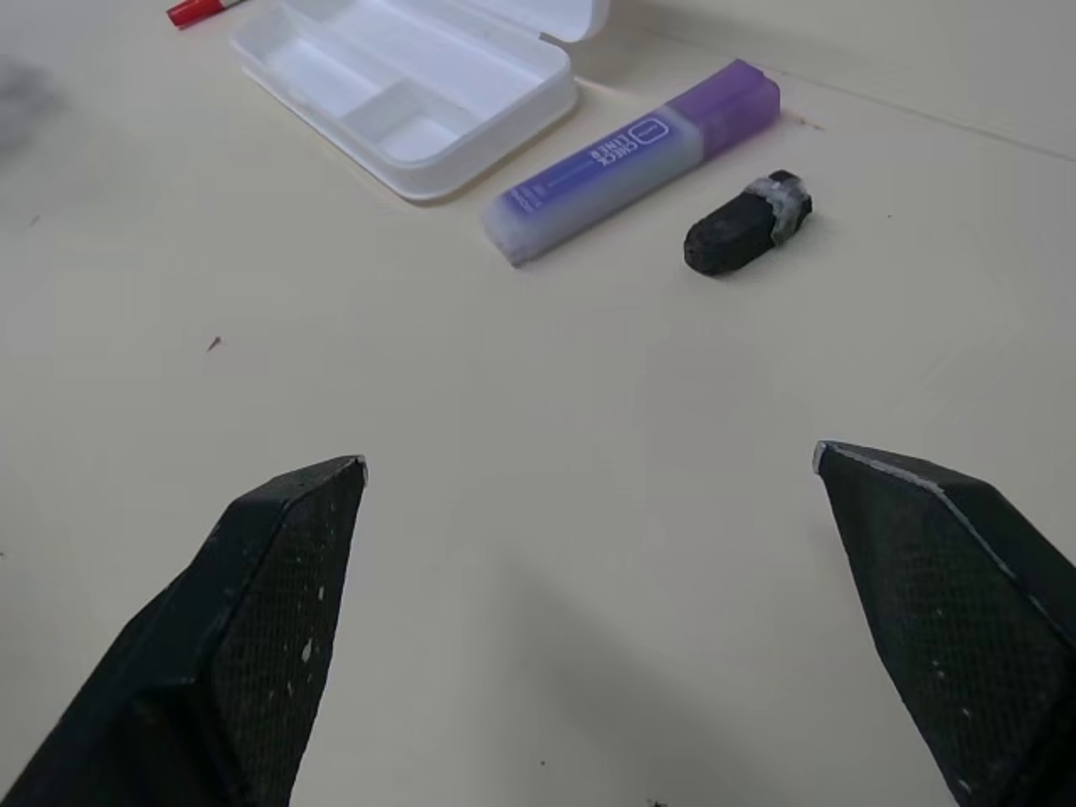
object width the purple marker = 0.024 m.
estimated depth of the purple marker = 0.226 m.
the purple marker measured length = 0.115 m.
